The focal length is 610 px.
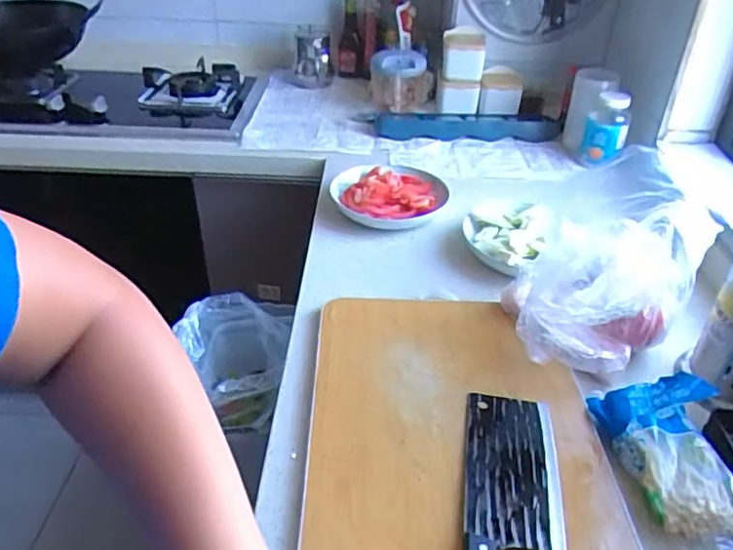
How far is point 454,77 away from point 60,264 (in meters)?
1.240

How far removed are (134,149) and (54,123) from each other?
19.4cm

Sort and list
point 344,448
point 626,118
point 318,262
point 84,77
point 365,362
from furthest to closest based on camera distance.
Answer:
point 84,77 > point 626,118 > point 318,262 > point 365,362 > point 344,448

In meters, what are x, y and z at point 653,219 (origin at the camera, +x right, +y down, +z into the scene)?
(0.331, -0.063, 0.705)

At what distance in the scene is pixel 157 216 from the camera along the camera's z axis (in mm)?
1361

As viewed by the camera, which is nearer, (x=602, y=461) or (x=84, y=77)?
(x=602, y=461)

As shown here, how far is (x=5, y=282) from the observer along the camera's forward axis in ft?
0.853

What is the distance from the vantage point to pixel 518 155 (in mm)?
1271

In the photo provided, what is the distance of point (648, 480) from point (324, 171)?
808 millimetres

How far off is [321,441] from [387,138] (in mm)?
797

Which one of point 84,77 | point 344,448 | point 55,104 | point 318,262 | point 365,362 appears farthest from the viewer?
point 84,77

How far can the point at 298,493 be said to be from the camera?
58.9 cm

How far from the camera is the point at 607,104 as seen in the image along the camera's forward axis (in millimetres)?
1200

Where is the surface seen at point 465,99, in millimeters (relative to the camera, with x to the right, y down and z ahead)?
(234, -414, 1449)

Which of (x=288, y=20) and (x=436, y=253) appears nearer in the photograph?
(x=436, y=253)

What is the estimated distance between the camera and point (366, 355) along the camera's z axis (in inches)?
28.59

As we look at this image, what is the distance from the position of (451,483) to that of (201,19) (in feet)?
4.425

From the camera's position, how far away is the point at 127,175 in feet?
4.222

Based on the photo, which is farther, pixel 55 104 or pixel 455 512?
pixel 55 104

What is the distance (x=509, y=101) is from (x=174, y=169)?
800 mm

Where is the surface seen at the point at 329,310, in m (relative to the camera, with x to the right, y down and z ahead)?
(-0.047, 0.046, 0.796)

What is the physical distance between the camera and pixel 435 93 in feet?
4.756

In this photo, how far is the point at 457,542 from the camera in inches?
20.53
